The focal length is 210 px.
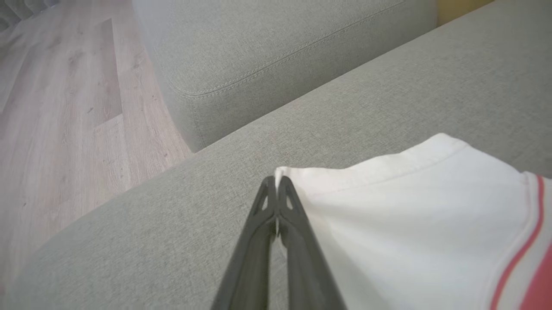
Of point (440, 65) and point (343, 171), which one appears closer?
point (343, 171)

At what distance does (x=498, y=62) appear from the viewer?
7.52 inches

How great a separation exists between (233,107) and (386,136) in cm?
22.9

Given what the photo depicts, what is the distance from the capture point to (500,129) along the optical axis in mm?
153

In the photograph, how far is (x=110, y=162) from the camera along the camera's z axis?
2.397ft

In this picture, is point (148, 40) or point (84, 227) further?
point (148, 40)

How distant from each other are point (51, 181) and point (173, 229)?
0.93 meters

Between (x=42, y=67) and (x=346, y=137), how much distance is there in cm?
200.5

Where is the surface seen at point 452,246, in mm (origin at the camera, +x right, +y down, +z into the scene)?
(102, 48, 118)

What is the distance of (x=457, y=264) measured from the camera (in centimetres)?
11.3

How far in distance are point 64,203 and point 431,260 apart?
97.8cm

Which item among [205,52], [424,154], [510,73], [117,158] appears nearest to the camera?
[424,154]

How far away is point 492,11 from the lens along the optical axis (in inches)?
9.92

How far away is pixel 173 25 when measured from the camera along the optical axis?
0.40 metres

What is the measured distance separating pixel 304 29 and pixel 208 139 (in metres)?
0.23

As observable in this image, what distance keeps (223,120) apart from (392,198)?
26.9 centimetres

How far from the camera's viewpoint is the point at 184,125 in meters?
0.36

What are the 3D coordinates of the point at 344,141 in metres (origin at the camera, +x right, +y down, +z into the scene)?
(0.058, -0.020, 0.179)

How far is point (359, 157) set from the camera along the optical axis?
0.17 metres

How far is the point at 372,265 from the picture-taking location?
12.1 cm

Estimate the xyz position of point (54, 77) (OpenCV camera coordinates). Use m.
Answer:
(-1.298, -0.509, 1.159)

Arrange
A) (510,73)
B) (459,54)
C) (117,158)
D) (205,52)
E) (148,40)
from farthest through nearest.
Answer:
(117,158) > (148,40) > (205,52) > (459,54) > (510,73)

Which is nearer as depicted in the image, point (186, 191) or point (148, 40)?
point (186, 191)
